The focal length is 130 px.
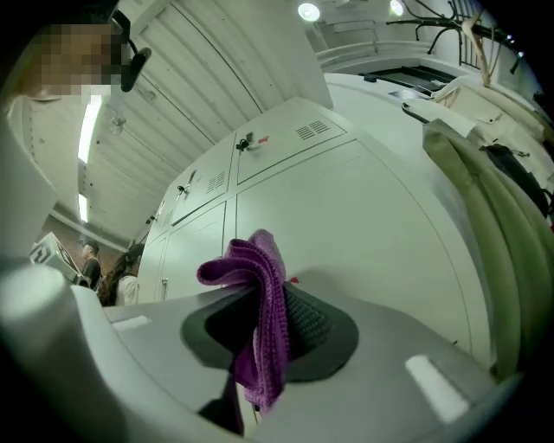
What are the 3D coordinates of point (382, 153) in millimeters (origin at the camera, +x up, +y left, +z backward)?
(105, -175, -163)

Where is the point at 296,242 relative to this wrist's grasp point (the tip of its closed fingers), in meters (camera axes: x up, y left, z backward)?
(0.022, -0.037, -0.060)

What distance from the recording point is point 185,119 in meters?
1.192

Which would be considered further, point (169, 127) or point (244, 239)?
point (169, 127)

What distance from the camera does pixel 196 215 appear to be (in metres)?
0.325

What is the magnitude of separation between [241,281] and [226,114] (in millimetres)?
1843

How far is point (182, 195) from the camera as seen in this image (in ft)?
1.521

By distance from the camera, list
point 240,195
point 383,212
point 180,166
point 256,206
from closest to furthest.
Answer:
point 383,212, point 256,206, point 240,195, point 180,166

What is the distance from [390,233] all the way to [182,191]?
595mm

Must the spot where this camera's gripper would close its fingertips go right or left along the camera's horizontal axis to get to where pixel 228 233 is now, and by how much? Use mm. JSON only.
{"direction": "left", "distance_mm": 77}

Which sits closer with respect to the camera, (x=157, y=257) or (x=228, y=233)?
(x=228, y=233)

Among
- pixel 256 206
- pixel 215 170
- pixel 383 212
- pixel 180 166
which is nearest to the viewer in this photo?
pixel 383 212

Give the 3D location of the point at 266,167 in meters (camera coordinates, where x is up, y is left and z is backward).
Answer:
(0.112, 0.016, -0.277)

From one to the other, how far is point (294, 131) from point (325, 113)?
10.6cm

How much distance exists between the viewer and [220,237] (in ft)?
0.785

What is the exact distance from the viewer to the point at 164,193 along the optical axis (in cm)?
195.3

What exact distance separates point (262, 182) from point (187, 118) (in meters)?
1.795

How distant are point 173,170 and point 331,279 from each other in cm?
238.4

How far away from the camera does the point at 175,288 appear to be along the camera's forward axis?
0.783 feet

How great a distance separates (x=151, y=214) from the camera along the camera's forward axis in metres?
2.238

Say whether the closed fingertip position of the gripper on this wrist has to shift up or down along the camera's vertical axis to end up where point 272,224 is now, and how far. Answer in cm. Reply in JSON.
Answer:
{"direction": "up", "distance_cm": 4.4}

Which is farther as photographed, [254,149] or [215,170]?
[215,170]

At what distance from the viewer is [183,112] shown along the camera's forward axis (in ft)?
3.669

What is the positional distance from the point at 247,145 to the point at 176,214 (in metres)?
0.346

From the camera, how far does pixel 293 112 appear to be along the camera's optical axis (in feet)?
1.214

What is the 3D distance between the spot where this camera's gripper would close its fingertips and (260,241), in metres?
0.036

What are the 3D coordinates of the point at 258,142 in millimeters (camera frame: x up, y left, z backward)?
(230, 46, -361)
